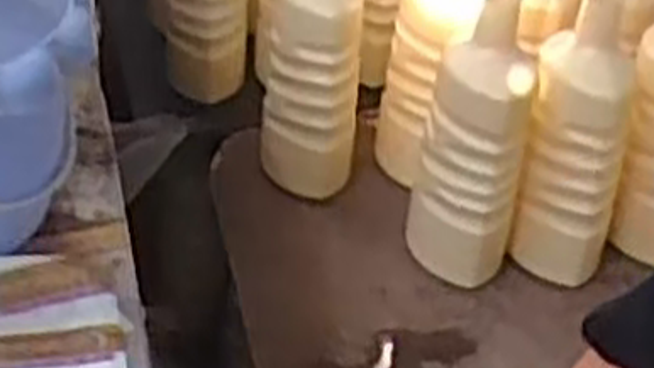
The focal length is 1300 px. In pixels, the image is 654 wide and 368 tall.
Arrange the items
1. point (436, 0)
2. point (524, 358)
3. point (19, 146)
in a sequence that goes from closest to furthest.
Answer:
point (19, 146) → point (524, 358) → point (436, 0)

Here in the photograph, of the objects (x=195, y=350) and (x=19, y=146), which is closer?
(x=19, y=146)

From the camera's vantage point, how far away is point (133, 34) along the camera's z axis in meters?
1.233

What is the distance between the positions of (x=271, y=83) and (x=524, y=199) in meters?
0.236

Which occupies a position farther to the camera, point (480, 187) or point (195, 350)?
point (195, 350)

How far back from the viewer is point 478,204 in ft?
3.212

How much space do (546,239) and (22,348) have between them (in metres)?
0.577

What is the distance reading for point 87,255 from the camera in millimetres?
584

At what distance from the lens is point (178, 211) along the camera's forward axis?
1216 mm

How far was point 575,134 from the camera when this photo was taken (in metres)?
0.977

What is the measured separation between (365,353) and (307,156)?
8.18 inches

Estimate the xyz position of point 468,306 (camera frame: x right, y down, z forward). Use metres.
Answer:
(0.109, 0.094, 1.023)

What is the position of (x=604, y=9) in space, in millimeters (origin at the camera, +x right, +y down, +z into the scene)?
(197, -125, 946)

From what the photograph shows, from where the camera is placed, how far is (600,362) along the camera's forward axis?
355 millimetres

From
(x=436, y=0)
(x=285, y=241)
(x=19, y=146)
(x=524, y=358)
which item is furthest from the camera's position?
(x=436, y=0)

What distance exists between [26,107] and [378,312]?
0.527 meters

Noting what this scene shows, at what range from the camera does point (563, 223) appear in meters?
1.017

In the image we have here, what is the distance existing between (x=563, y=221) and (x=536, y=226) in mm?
21

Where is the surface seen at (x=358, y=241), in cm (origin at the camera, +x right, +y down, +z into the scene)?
(2.5, 4.7, 106.1)

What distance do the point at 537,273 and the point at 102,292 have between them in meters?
0.546

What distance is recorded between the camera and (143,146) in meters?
0.966

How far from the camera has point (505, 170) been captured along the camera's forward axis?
96.4 centimetres
